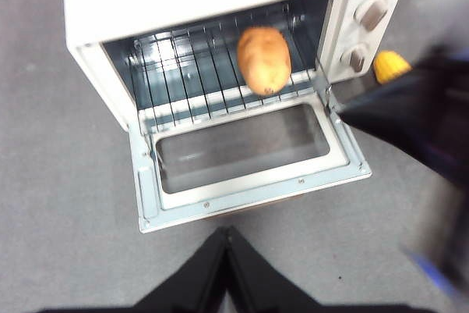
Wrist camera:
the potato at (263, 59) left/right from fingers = right: 4 cm
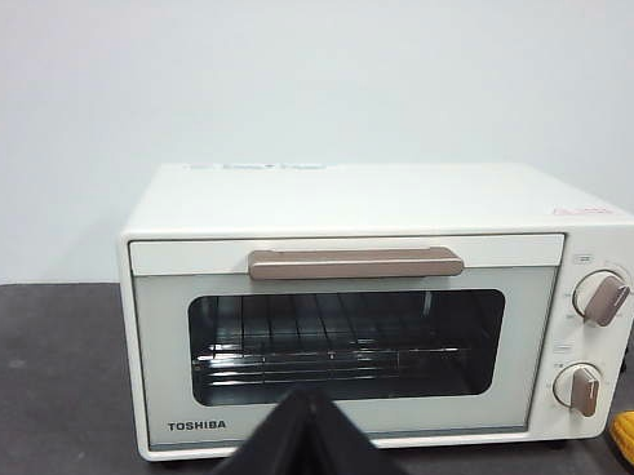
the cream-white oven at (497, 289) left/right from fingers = right: 13 cm
